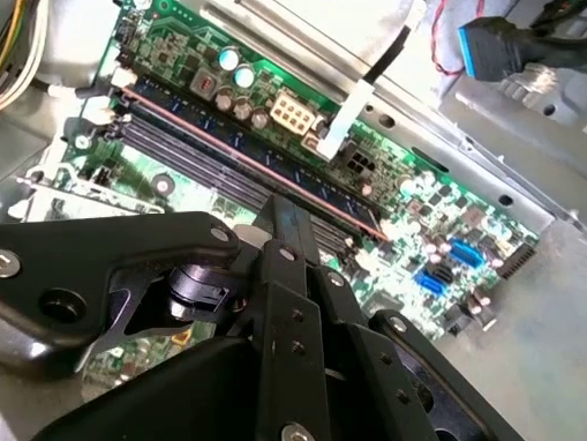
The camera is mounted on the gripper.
<question>Which of the ram at pixel x=254, y=155 and the spot at x=22, y=239 is the camera farther from?</question>
<answer>ram at pixel x=254, y=155</answer>
<question>Guess how far the spot at x=276, y=156 is from the lens. [cm] Just the number.</question>
<answer>21</answer>
<question>From the camera, how far is the spot at x=179, y=141? [cm] Just the number.</question>
<answer>22</answer>
<question>How far into the scene is the spot at x=50, y=28, counting from the camera? [cm] Just the number.</question>
<answer>20</answer>
<question>Could you check if the spot at x=35, y=318 is closer to the camera than 4.3 centimeters? (Y/N)</question>
<answer>N</answer>
